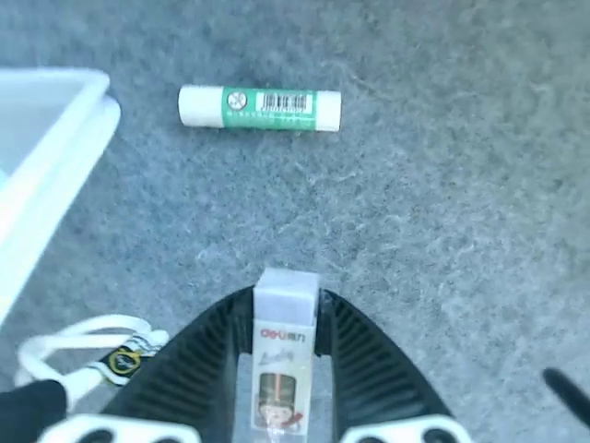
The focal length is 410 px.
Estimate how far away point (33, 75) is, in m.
0.222
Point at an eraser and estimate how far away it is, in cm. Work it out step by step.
Position in the image: (284, 354)
Opposite edges: (253, 355), (313, 356)
Size in pixels = √((313 - 253)² + (356 - 355)²) = 60 px
Real size ≈ 1.7 cm
Depth = focal length · real size / size in pixels = 410 · 1.7 / 60 = 11.6 cm
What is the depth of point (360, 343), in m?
0.103
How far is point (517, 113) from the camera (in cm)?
22.3
